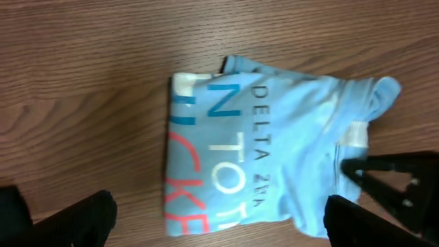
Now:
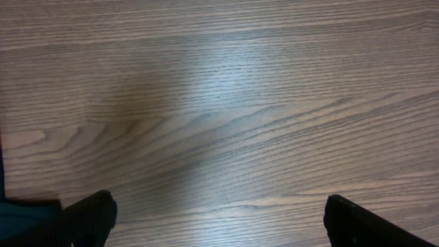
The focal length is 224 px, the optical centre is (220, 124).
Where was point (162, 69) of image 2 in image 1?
[111, 35]
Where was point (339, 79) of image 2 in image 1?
[310, 36]
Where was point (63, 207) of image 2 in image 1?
[22, 192]
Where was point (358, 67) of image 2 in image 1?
[329, 21]
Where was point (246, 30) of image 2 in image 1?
out of view
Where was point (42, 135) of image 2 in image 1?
out of view
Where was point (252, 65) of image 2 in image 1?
[213, 25]
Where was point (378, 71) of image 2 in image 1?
[352, 25]
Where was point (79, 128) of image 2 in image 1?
[25, 107]
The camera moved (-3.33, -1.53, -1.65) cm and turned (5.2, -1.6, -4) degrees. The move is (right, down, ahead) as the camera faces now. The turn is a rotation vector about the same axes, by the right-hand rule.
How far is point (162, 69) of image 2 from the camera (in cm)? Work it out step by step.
Same point in image 1: (111, 35)
Lens distortion: small
With the camera's turn undone = (111, 35) rotated by (-5.2, 1.6, 4) degrees = (127, 52)
Disparity in x = 127 - 162 = -35 px
Pixels from centre = 127 - 220 = -93 px
Depth = (focal length * move right - pixels from centre * move ahead) / disparity = (224 * (-3.33) - (-93) * (-1.65)) / (-35) = (-745.92 - 153.45) / (-35) = -899.37 / (-35) = 25.7 cm
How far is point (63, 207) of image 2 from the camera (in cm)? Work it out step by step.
Same point in image 1: (22, 192)
Lens distortion: small
With the camera's turn undone = (22, 192) rotated by (-5.2, 1.6, 4) degrees = (22, 199)
Disparity in x = 22 - 63 = -41 px
Pixels from centre = 22 - 220 = -198 px
Depth = (focal length * move right - pixels from centre * move ahead) / disparity = (224 * (-3.33) - (-198) * (-1.65)) / (-41) = (-745.92 - 326.7) / (-41) = -1072.62 / (-41) = 26.2 cm
